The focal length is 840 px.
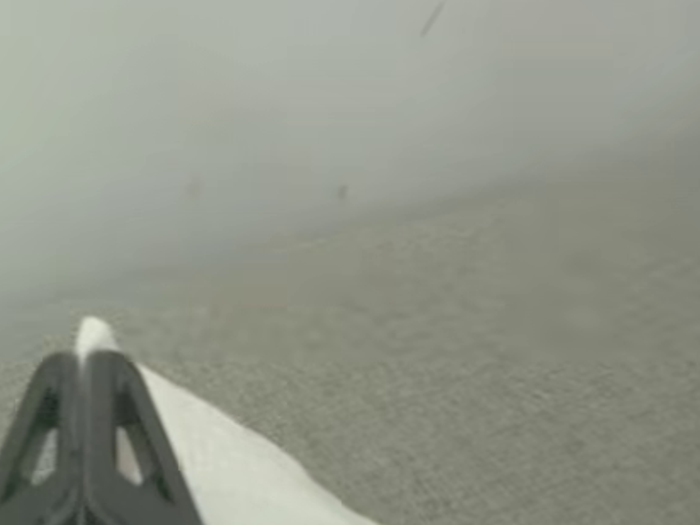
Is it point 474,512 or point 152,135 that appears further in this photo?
point 152,135

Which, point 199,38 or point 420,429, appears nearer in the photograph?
point 420,429

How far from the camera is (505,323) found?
0.246m

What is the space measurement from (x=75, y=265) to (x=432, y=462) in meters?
0.228

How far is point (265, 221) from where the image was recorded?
42.2 cm

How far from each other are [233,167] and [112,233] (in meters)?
0.064

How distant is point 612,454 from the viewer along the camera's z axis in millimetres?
205

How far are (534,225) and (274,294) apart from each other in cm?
10.3

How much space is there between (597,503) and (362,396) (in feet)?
0.168

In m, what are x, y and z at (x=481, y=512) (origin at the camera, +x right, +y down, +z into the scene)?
(0.025, 0.050, 0.181)

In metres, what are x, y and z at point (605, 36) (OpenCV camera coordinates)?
(0.124, -0.115, 0.491)

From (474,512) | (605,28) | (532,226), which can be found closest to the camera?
(474,512)

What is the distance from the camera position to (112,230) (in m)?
0.369

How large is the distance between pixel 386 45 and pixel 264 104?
0.065 meters

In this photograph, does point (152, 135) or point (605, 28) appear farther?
point (605, 28)

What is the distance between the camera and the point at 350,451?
19.0cm

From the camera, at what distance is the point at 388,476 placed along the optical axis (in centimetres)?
18.4

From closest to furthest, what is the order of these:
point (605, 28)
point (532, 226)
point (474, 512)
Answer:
point (474, 512) < point (532, 226) < point (605, 28)

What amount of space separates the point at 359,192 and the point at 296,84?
3.16 inches

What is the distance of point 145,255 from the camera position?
387 millimetres

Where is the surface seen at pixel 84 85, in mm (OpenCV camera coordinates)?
(-103, -72, 324)

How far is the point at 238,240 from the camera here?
418mm

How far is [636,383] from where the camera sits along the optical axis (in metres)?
0.232
